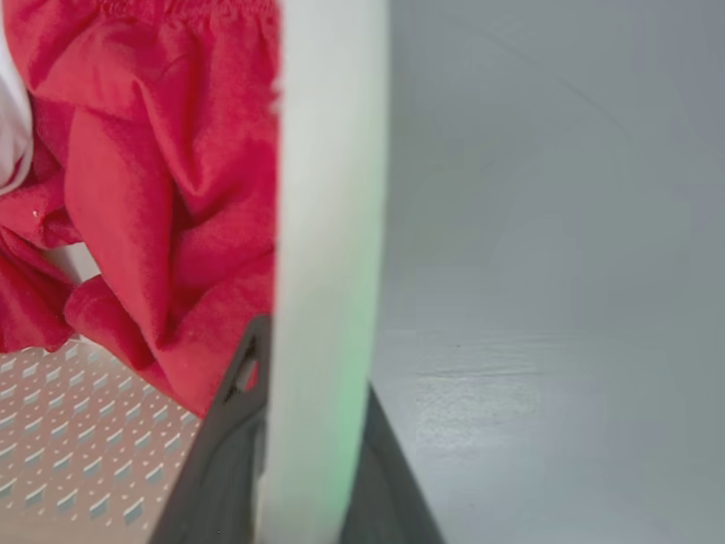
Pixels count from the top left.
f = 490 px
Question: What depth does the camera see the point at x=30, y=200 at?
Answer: Approximately 20.1 centimetres.

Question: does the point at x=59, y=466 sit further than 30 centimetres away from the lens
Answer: Nope.

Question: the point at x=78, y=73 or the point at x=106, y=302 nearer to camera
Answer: The point at x=78, y=73.

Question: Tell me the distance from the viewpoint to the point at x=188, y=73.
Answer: Approximately 17.5 centimetres.

